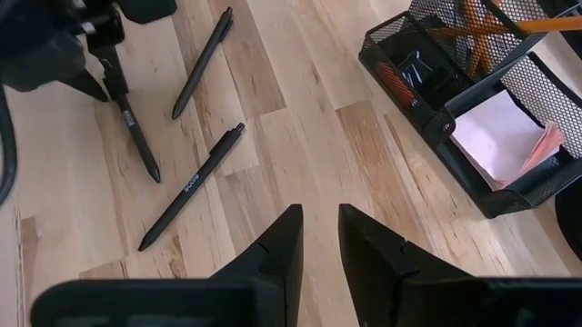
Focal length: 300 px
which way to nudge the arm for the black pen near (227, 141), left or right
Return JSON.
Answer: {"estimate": "left"}
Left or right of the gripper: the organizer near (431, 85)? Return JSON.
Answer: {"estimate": "right"}
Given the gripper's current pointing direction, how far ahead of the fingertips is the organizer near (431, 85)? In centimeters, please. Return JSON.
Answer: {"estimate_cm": 19.6}
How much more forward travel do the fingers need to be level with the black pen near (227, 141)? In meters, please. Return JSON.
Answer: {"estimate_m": 0.172}
